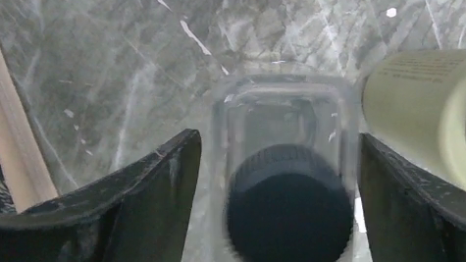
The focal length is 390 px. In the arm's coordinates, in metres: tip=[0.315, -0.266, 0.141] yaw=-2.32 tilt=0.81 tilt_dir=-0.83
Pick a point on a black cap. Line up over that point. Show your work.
Black cap: pixel (287, 212)
Where the gripper would land: (284, 140)
Gap right in the image ~ -0.002 m
Gap up in the image ~ -0.009 m
Image right, in the arm's axes = (cos(yaw), sin(yaw)) = (cos(-2.32), sin(-2.32)) = (-0.681, -0.732)
Image up, in the arm's axes = (-sin(yaw), cos(yaw)) = (0.732, -0.681)
Move = gap right * image right + gap up * image up = -0.002 * (-0.681, -0.732) + (-0.009) * (0.732, -0.681) = (-0.005, 0.008) m
Target = tip + move = (0.315, -0.266) + (-0.005, 0.008) = (0.310, -0.258) m
Distance to move = sqrt((-0.005)**2 + 0.008**2) = 0.009 m
Lined up already (within 0.02 m)? 0.009 < 0.02, so yes
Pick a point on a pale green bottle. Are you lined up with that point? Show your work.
Pale green bottle: pixel (440, 119)
Where the gripper would land: (284, 140)
Gap right in the image ~ 0.068 m
Gap up in the image ~ 0.006 m
Image right, in the arm's axes = (cos(yaw), sin(yaw)) = (cos(-2.32), sin(-2.32)) = (-0.681, -0.732)
Image up, in the arm's axes = (-sin(yaw), cos(yaw)) = (0.732, -0.681)
Move = gap right * image right + gap up * image up = 0.068 * (-0.681, -0.732) + 0.006 * (0.732, -0.681) = (-0.042, -0.054) m
Target = tip + move = (0.315, -0.266) + (-0.042, -0.054) = (0.273, -0.320) m
Distance to move = sqrt((-0.042)**2 + (-0.054)**2) = 0.068 m
Lined up (within 0.02 m)? 0.068 >= 0.02, so no
